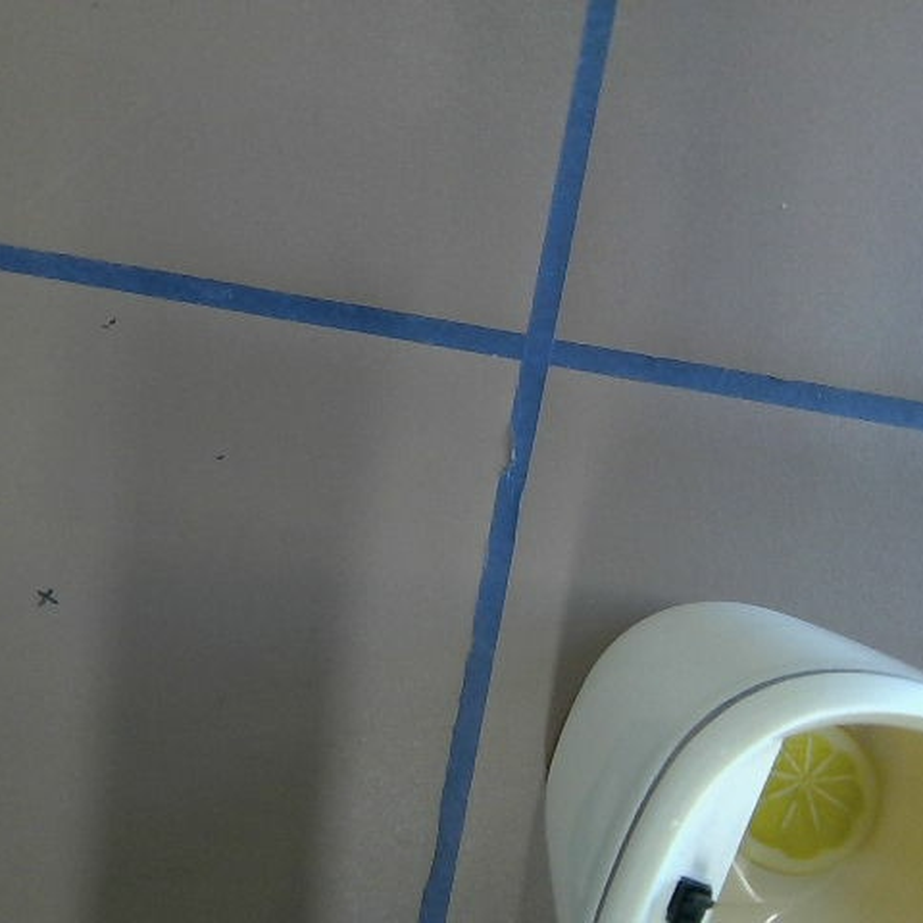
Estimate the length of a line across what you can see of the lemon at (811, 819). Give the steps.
Actual span: about 5.6 cm
Endpoints: (789, 873), (847, 735)
Span in pixels = sqrt((847 - 789)^2 + (873 - 735)^2) = 150 px
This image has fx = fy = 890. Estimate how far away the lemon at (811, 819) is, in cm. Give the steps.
Distance = focal length * actual span / span in pixels = 890 * 5.6 / 150 = 33.2 cm
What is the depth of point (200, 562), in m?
0.338
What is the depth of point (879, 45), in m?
0.323
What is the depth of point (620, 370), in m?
0.330
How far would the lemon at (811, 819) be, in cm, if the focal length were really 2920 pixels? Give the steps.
Distance = focal length * actual span / span in pixels = 2920 * 5.6 / 150 = 109.0 cm
